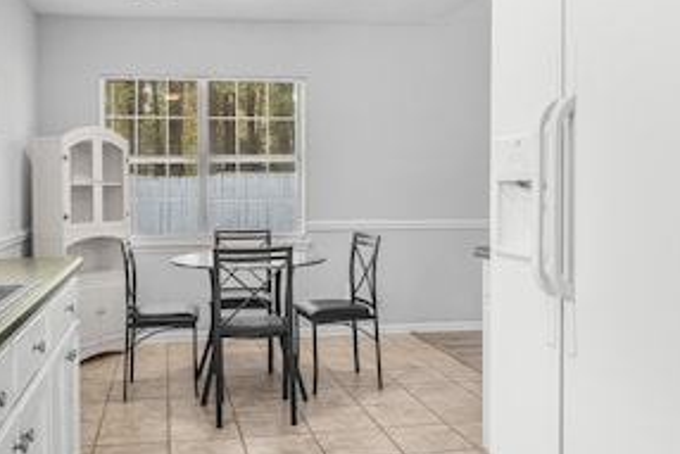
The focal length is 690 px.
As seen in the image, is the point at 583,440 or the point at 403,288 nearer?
the point at 583,440

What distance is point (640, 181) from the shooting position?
1.47 meters

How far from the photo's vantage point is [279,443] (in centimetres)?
320

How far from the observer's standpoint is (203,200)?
17.3 feet

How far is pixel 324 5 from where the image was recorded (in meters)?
4.88

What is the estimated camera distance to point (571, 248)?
169 cm

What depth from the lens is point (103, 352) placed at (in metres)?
4.63

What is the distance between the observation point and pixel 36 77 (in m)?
4.80

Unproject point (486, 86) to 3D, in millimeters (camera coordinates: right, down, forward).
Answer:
(1182, -1182, 5881)

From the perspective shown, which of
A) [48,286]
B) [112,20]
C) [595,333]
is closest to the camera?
[595,333]

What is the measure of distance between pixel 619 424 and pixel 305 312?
2.41 m

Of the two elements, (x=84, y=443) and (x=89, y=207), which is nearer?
(x=84, y=443)

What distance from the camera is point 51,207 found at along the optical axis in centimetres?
439

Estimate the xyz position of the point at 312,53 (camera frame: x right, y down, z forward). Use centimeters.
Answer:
(-24, -138, 538)

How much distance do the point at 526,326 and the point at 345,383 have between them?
2.46 meters

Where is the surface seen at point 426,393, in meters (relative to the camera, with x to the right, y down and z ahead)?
(0.46, 0.94, 4.06)

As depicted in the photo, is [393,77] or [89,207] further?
[393,77]

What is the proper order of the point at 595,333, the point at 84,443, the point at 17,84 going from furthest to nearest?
1. the point at 17,84
2. the point at 84,443
3. the point at 595,333

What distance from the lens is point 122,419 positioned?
11.2ft

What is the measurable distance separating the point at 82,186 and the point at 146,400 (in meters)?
1.62

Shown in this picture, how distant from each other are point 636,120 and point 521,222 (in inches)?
22.2

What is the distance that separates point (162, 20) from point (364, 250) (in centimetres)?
238

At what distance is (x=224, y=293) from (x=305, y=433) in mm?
1826
